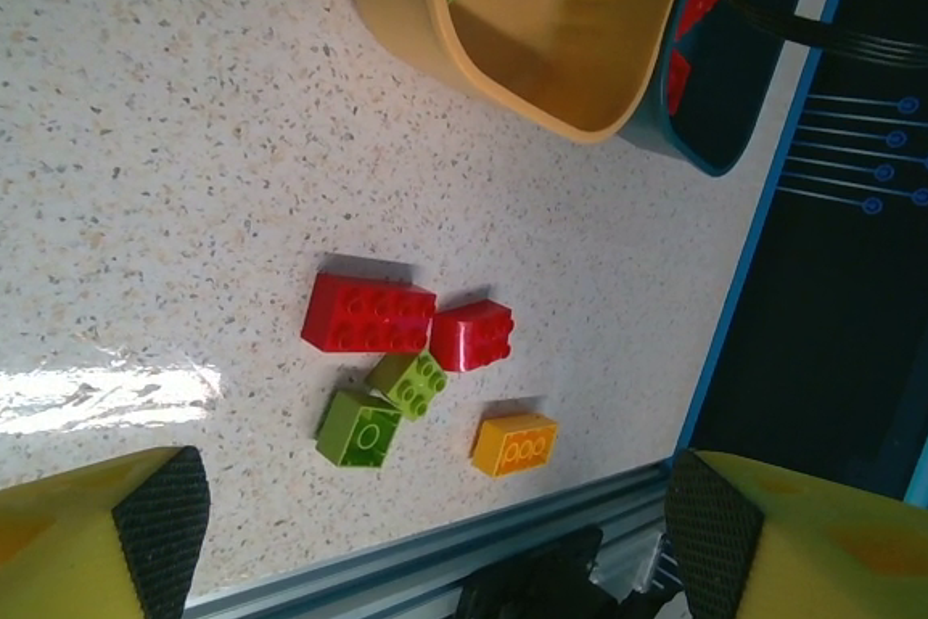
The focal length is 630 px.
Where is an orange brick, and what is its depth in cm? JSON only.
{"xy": [513, 442], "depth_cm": 40.8}
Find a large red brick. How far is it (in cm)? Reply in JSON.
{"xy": [369, 312], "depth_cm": 29.0}
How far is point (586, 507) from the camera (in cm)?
58.3
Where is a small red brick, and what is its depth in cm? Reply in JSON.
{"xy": [475, 333], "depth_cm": 35.1}
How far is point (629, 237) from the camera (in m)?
0.489
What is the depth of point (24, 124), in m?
0.192
